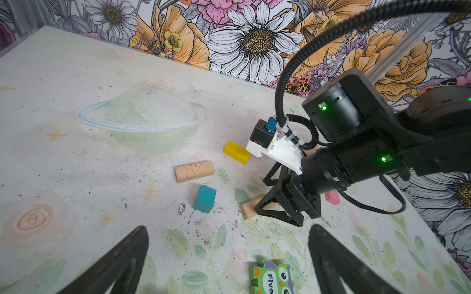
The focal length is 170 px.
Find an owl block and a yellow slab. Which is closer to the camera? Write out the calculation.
Owl block: pixel (270, 278), depth ≈ 25.2 cm
Yellow slab: pixel (236, 151), depth ≈ 38.7 cm
Depths: 25.2 < 38.7
Closer to the camera: owl block
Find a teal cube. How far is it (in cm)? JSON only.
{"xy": [203, 205], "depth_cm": 27.5}
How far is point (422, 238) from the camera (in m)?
0.461
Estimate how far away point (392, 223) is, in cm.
45.3
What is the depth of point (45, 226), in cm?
21.3
